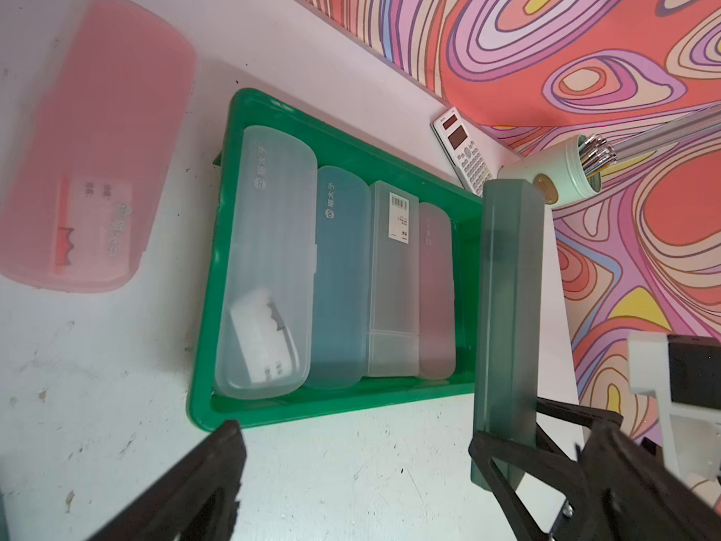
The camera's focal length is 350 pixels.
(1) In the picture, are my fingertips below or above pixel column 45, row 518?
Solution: Above.
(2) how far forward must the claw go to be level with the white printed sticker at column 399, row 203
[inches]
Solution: 13.8 in.
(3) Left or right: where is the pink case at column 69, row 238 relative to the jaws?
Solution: Left.
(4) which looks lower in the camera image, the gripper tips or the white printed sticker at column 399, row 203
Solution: The gripper tips.
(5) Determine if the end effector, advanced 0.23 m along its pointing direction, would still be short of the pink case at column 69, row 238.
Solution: No.
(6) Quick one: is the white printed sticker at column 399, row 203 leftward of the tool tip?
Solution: Yes.
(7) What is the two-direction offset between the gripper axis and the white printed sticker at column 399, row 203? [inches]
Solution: 0.7 in to the left and 2.8 in down.
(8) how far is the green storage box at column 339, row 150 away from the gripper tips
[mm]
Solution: 314 mm.
